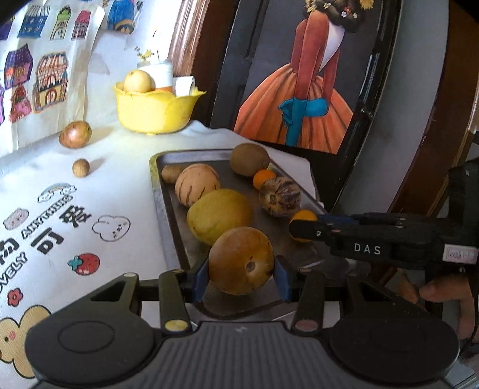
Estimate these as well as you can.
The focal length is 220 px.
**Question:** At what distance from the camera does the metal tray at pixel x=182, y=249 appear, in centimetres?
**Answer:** 19.5 cm

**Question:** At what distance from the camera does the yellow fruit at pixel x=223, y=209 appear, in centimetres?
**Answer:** 18.8 cm

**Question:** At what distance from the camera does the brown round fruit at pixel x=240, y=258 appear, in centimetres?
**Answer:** 13.3 cm

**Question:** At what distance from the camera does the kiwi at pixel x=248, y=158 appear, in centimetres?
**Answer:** 31.7 cm

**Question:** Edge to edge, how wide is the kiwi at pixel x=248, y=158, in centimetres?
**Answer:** 5.7 cm

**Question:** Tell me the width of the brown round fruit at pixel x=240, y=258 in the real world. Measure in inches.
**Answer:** 1.6 in

